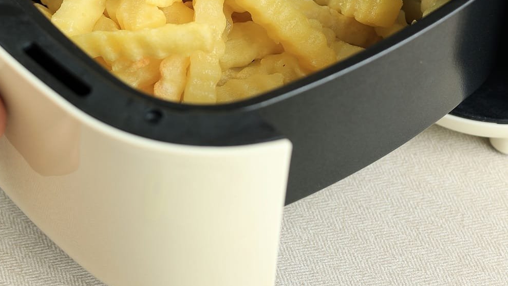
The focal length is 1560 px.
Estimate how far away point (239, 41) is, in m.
0.623
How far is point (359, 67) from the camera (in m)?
0.549
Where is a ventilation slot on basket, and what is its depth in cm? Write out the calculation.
Position in the image: (57, 70)
Opposite edges: (26, 45), (89, 93)
Span in the image = √((89 − 26)² + (93 − 45)²) = 79 px
Physical span ≈ 2.8 cm
Distance = focal length × physical span / span in the image = 1560 × 2.8 / 79 = 55.3 cm
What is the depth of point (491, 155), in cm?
69.3
